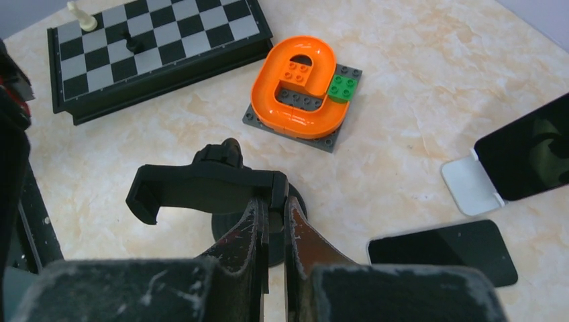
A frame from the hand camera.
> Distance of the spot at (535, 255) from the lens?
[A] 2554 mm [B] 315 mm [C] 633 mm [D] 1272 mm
[B]
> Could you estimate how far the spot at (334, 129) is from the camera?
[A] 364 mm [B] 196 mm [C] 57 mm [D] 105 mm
[A]
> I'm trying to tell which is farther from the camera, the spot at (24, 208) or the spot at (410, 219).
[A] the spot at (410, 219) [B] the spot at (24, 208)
[B]
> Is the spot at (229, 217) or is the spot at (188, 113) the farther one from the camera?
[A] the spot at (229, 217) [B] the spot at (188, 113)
[B]
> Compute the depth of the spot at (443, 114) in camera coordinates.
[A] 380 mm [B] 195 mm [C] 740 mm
[A]
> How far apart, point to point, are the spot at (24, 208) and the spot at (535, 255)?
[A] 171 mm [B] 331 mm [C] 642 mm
[C]
